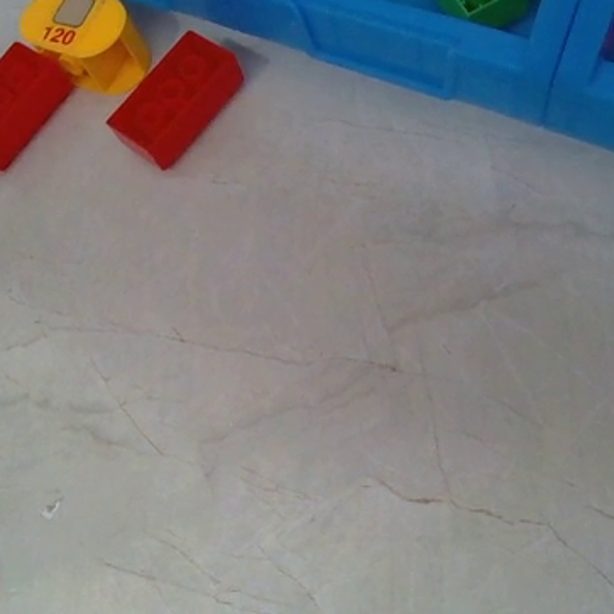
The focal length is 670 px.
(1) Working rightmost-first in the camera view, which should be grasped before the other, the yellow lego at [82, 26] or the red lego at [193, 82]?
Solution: the red lego
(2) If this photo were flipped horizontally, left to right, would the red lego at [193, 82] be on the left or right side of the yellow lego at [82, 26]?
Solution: left
